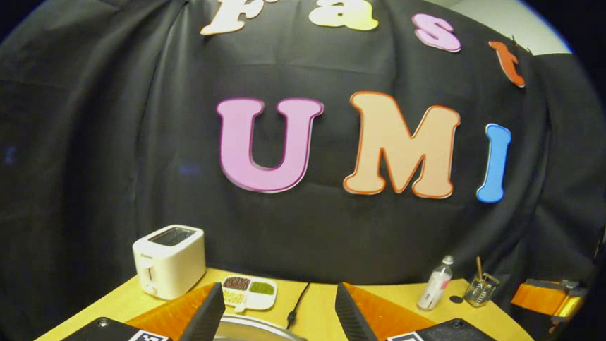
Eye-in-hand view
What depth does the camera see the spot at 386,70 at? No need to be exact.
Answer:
58 centimetres.
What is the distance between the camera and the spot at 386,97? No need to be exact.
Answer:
57 centimetres.
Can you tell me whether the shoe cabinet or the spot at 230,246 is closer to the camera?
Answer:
No shoe cabinet visible.
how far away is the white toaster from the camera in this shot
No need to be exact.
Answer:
41 centimetres.
